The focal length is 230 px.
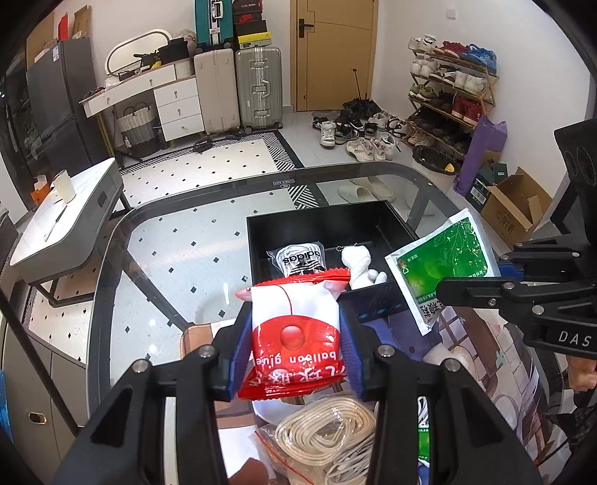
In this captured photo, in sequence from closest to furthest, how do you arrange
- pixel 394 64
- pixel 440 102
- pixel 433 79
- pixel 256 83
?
pixel 433 79 → pixel 440 102 → pixel 256 83 → pixel 394 64

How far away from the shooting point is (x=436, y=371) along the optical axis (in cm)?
6.6

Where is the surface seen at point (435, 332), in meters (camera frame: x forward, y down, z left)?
(0.225, 0.102, -0.165)

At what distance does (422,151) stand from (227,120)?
1.438 meters

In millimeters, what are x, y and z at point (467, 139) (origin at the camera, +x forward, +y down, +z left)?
(1141, -761, -1194)

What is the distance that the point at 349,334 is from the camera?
9.2 centimetres

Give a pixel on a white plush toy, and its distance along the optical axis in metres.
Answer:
(360, 267), 0.253 metres

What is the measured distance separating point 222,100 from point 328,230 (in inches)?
66.96

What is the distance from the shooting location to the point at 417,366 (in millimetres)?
71

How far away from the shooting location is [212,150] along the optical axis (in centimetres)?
149.2

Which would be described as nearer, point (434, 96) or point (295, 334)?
point (295, 334)

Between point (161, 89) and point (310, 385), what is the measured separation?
6.362 ft

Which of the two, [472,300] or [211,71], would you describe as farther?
[211,71]

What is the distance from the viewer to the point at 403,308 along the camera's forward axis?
24.1 cm

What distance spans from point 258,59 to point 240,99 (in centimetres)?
35.9

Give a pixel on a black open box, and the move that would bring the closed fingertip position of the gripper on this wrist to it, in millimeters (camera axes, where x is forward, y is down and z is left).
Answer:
(261, 238), offset (140, -45, 43)

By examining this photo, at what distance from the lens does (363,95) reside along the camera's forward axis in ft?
6.827

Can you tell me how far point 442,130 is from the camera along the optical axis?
49.21 inches

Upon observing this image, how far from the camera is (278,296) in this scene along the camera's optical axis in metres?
0.112
